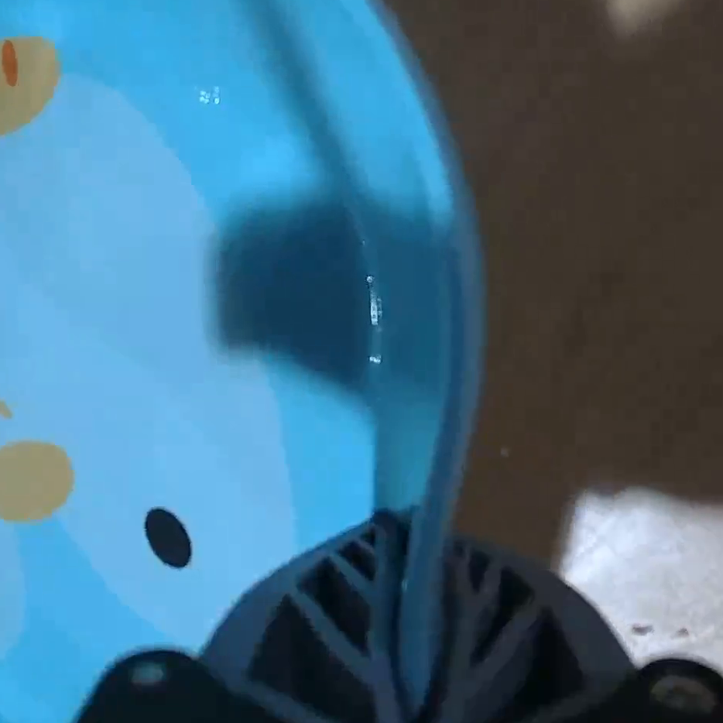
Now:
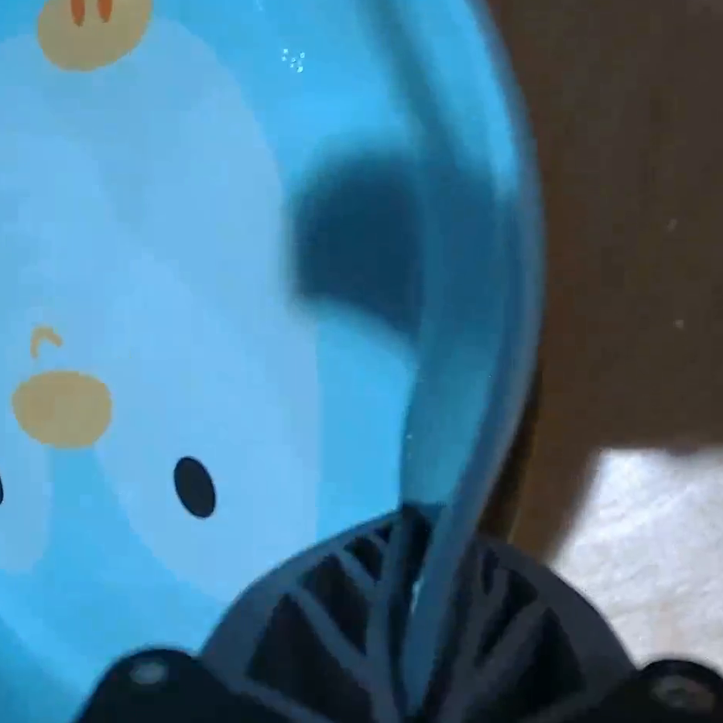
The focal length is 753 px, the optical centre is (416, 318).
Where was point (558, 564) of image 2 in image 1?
hidden
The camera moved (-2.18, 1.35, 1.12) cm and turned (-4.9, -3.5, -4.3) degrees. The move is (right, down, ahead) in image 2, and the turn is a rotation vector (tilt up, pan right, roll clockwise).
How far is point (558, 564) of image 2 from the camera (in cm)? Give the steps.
Match in image 1: hidden, so can't triangulate
Depth by eye ≈ 14.5 cm
